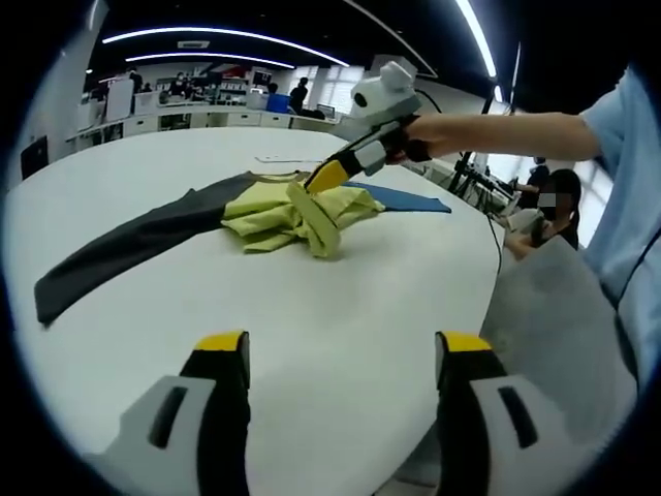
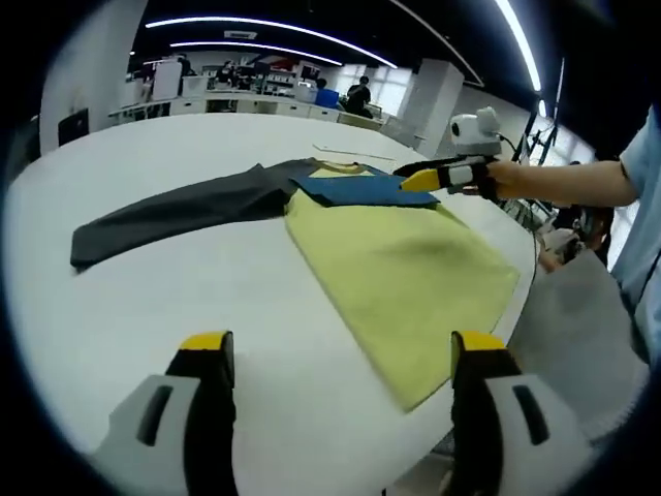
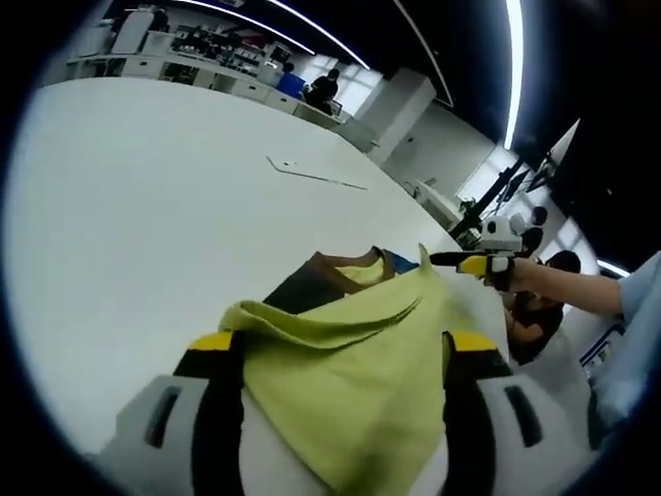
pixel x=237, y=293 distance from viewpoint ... 5.9 in.
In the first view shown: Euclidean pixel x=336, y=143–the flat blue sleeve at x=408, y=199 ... 24.4 in.
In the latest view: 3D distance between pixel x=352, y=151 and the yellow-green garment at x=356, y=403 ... 36.4 in.
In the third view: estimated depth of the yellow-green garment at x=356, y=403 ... 5.0 in.
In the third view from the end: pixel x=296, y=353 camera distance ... 6.1 in.
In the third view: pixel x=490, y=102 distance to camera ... 103.9 in.
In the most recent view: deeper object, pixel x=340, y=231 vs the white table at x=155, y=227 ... Pixel x=340, y=231.
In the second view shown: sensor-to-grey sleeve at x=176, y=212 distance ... 8.0 in.
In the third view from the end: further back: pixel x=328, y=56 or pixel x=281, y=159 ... Pixel x=328, y=56.
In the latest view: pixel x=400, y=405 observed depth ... 5.6 in.
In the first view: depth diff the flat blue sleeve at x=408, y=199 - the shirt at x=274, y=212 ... 11.3 in.
